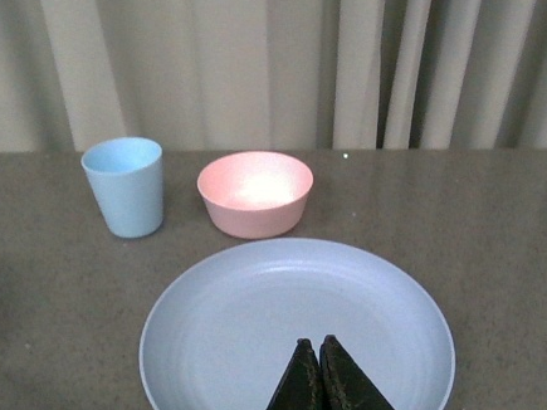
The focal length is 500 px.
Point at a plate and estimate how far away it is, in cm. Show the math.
Location: (220, 333)
Endpoints: (141, 373), (444, 320)
Size in the image = √((444 − 141)² + (373 − 320)²) = 308 px
Actual size ≈ 21.6 cm
Distance = focal length × actual size / size in the image = 500 × 21.6 / 308 = 35.1 cm
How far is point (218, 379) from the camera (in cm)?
35.0
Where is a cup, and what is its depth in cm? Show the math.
Location: (133, 189)
Endpoints: (122, 137), (122, 237)
Size in the image = 237 − 137 = 100 px
Actual size ≈ 10.1 cm
Distance = focal length × actual size / size in the image = 500 × 10.1 / 100 = 50.5 cm
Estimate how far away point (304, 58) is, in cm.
61.3
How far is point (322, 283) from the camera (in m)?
0.432
